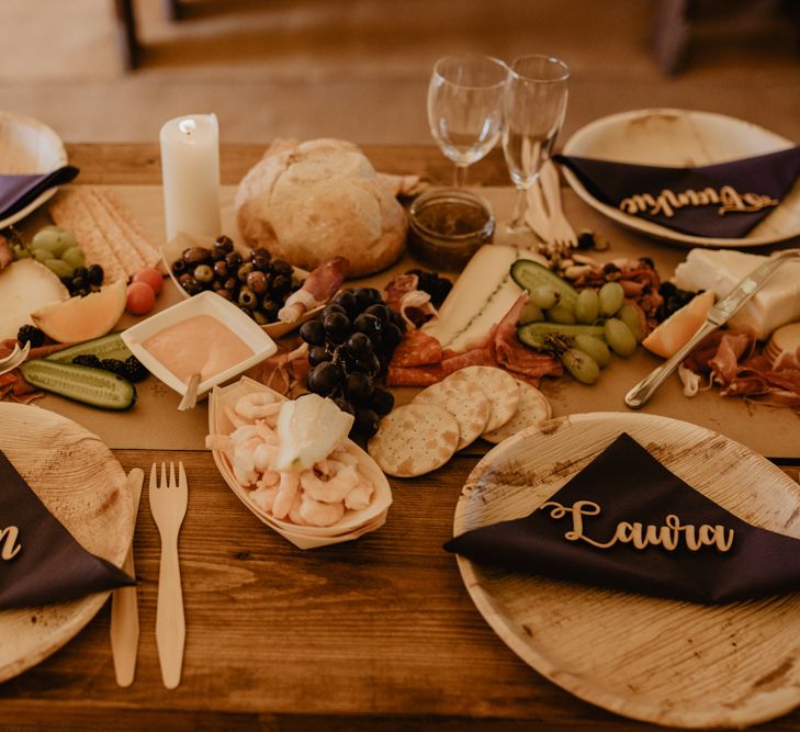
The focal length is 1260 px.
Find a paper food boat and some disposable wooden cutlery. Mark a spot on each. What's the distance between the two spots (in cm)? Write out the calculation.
Paper food boat: pixel (283, 526), depth ≈ 82.9 cm
Disposable wooden cutlery: pixel (170, 569), depth ≈ 83.8 cm
Difference in the image plane ≈ 8.1 cm
Depth difference = 83.8 - 82.9 = 0.9 cm
Distance = √(difference in the image plane² + depth difference²) = √(8.1² + 0.9²) = 8.1 cm
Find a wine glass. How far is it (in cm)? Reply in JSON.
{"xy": [531, 122], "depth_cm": 106.6}
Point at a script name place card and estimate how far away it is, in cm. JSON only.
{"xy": [642, 531], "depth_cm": 85.8}
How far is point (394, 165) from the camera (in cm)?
128.0
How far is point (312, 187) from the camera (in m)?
1.088
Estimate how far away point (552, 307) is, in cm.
105.8
